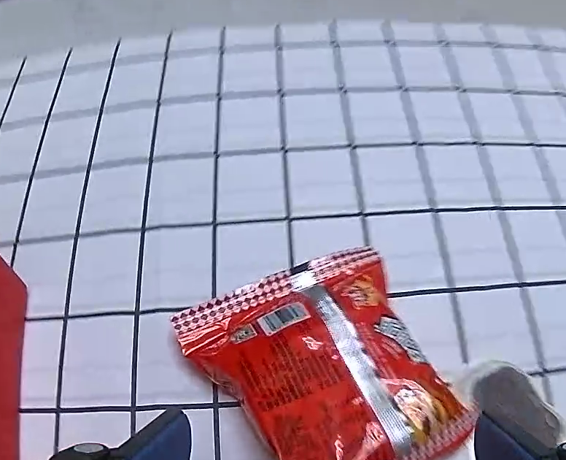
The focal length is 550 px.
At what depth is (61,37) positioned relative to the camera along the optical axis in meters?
0.37

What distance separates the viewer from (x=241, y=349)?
212 mm

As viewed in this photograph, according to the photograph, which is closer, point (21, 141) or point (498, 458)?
point (498, 458)

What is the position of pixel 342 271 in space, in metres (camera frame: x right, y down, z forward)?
(0.026, 0.019, 0.244)

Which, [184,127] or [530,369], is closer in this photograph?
[530,369]

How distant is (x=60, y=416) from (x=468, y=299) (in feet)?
0.65

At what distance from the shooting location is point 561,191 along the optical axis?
281 millimetres

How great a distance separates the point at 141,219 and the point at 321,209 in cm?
9.2

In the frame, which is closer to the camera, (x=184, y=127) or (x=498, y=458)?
(x=498, y=458)

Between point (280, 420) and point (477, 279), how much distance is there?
12.2 centimetres

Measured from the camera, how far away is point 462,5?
37.7 cm

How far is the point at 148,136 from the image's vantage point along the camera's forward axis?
30.9 cm

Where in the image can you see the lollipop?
(511,396)

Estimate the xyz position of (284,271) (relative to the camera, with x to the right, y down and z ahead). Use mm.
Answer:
(0, 19, 258)

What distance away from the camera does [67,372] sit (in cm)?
23.4

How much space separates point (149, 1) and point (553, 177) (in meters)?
0.31

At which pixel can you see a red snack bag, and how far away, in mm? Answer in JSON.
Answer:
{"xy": [331, 377], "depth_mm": 201}

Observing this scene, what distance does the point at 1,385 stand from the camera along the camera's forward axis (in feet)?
0.70

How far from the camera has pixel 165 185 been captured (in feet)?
0.95
